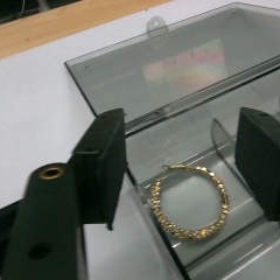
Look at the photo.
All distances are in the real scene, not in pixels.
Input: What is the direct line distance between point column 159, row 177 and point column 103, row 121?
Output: 2.6 inches.
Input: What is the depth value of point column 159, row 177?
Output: 6.0 inches.
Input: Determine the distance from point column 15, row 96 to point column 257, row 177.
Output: 7.8 inches.
